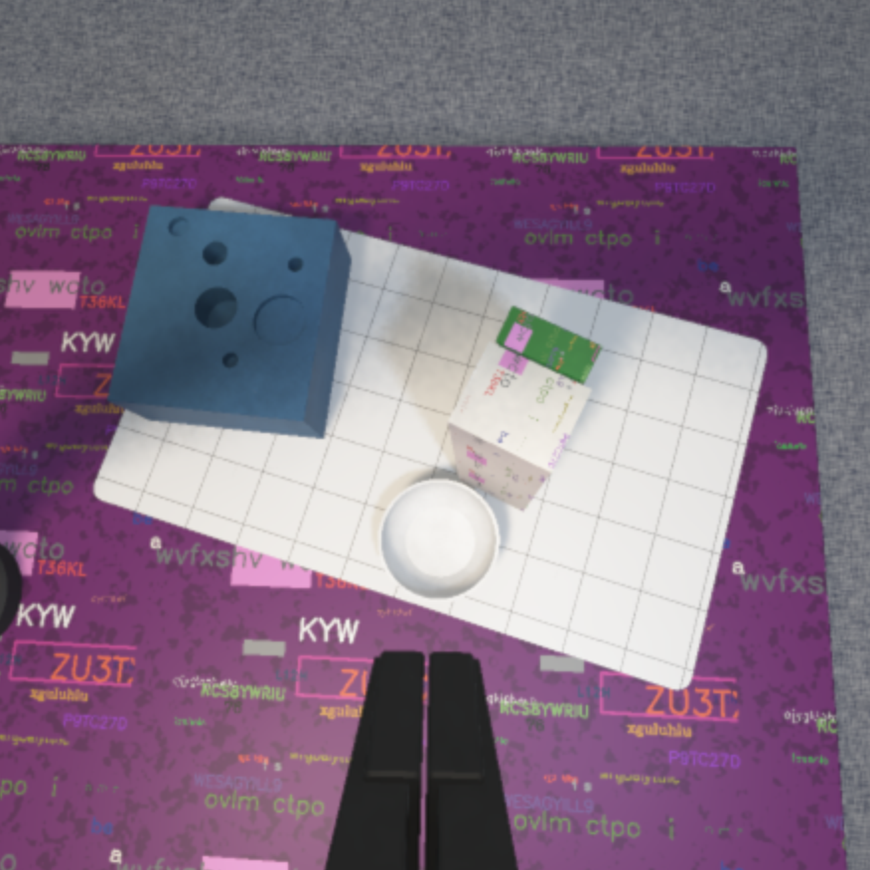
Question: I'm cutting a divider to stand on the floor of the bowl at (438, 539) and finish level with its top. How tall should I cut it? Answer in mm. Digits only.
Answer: 25

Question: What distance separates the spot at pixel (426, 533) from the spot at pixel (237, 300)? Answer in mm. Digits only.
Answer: 221

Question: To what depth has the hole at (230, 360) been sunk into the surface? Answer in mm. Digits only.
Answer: 9

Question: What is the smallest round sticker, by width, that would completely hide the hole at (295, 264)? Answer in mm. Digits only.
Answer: 12

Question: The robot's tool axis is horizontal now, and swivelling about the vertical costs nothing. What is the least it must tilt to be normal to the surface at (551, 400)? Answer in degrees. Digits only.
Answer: 90

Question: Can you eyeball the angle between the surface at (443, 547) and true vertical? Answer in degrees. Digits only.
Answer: 90

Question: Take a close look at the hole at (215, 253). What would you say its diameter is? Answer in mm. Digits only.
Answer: 19

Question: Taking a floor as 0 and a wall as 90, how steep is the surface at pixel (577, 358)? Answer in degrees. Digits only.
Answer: 14

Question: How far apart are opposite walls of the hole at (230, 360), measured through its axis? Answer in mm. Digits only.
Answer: 12

